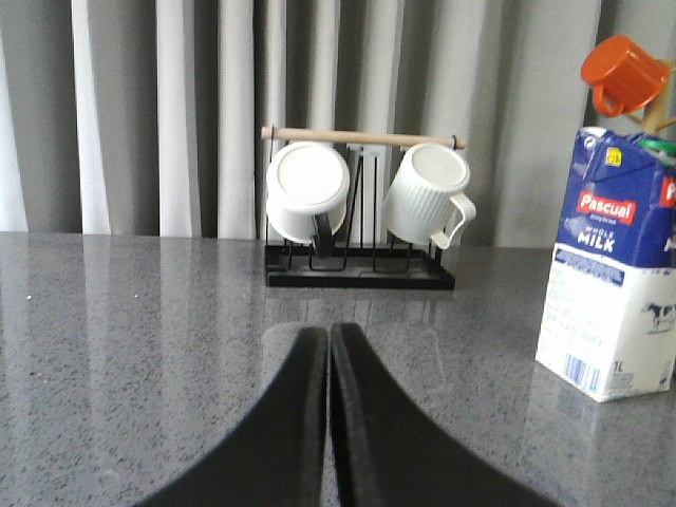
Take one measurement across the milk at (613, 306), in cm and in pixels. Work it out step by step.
Actual span ~ 19.9 cm
Edge pixels: (598, 401), (641, 134)
Span in the image = sqrt((641 - 598)**2 + (401 - 134)**2) = 270 px
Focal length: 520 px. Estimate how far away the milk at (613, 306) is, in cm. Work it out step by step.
Distance = focal length * actual span / span in the image = 520 * 19.9 / 270 = 38.3 cm
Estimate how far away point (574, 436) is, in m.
0.348
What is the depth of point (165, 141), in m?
0.719
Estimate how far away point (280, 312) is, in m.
0.516
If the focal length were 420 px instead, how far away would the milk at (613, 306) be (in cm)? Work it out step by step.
Distance = focal length * actual span / span in the image = 420 * 19.9 / 270 = 31.0 cm
